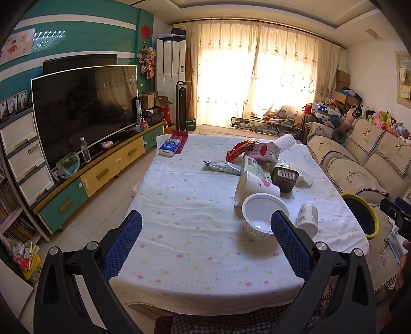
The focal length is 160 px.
Between the spot at 283,130 and the bench at 195,231, the nearer to the camera turns out to be the bench at 195,231.
The range from the camera to the white bowl at 262,215 is 1.0 ft.
Looking at the spot at 236,219 and the spot at 308,97, the one further back is the spot at 308,97.
